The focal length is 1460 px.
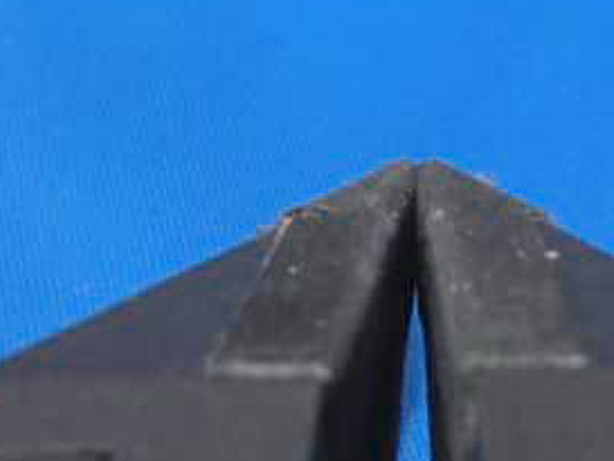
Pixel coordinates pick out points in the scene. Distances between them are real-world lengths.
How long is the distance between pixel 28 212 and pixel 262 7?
0.238ft

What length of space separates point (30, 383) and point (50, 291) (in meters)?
0.172

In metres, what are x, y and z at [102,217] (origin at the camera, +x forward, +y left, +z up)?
(0.274, 0.038, 0.003)

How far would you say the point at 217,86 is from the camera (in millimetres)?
297

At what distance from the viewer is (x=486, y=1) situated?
32.5cm

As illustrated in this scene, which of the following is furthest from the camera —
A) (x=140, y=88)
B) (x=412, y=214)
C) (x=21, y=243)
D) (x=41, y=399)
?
(x=140, y=88)

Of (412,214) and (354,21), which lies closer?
(412,214)

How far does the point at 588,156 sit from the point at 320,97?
57mm

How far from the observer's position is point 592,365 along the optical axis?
9.5cm

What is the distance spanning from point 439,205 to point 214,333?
0.039 meters

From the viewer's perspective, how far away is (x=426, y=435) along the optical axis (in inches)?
10.02

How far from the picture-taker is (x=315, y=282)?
11.3cm

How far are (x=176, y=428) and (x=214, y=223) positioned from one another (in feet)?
0.624

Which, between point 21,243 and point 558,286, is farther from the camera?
point 21,243

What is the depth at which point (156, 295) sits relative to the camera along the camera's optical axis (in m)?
0.110

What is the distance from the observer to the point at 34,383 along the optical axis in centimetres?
9.2

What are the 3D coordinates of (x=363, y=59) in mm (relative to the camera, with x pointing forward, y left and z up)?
(308, -12, 36)

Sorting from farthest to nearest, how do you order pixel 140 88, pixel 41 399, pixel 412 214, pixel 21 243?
1. pixel 140 88
2. pixel 21 243
3. pixel 412 214
4. pixel 41 399

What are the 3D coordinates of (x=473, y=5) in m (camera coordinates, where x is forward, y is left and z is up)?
(0.323, -0.037, 0.050)

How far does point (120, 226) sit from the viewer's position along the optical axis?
27.3 cm

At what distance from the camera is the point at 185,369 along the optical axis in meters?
0.095

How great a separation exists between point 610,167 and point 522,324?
20.4 centimetres

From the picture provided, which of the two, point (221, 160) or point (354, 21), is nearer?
point (221, 160)
